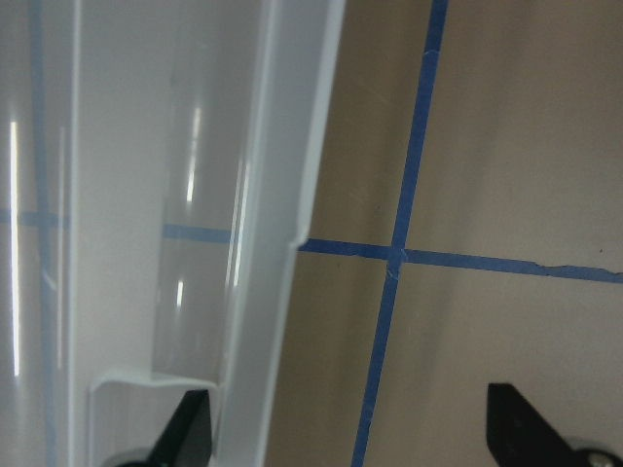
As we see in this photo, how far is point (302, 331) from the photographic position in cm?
33.5

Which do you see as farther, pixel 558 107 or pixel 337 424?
pixel 337 424

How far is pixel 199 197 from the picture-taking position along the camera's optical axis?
30.3cm

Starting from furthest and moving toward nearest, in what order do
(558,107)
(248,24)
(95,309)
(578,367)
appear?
(578,367) > (95,309) > (558,107) > (248,24)

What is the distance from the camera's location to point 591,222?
1.048 feet

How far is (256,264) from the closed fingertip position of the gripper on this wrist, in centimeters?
17.0

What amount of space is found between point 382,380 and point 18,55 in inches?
13.00

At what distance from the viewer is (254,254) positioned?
1.036ft

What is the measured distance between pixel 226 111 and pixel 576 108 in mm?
228

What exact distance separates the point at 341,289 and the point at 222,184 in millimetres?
112

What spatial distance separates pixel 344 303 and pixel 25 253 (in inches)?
8.79

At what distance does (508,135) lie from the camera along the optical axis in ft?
0.981

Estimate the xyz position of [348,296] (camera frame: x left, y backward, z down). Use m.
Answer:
(-0.026, -0.328, 0.045)

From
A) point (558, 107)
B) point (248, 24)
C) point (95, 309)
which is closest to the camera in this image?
point (248, 24)

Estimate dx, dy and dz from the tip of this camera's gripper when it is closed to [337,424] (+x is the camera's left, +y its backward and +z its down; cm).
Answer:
(-0.7, -20.0, 9.4)

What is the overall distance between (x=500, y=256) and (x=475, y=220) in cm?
3.5

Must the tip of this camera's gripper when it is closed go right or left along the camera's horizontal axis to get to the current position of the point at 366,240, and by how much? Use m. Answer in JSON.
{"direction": "right", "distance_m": 0.025}

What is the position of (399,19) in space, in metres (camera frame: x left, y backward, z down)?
(-0.053, -0.276, -0.132)

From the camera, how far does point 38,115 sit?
0.926ft

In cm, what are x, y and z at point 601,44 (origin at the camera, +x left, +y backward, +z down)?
(-18.3, -28.5, -12.1)

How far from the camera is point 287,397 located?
0.352 m

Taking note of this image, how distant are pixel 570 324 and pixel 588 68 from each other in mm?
185

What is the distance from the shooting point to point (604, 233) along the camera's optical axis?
323 mm

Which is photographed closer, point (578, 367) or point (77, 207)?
point (77, 207)

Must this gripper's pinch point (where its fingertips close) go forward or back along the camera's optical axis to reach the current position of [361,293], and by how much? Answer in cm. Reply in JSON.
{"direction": "forward", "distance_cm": 16.8}

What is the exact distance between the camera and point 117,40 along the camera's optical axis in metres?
0.272
